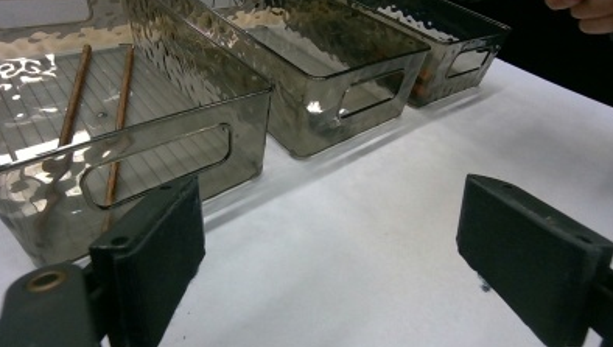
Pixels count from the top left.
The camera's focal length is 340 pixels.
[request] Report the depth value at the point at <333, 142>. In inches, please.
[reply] ~11.7 inches
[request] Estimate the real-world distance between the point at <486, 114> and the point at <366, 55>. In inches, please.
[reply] ~6.4 inches
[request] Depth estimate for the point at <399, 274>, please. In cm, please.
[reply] ~21.7 centimetres
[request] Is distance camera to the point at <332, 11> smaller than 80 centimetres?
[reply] yes
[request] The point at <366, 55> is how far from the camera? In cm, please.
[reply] ~37.4 centimetres
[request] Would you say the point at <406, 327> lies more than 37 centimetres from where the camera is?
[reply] no
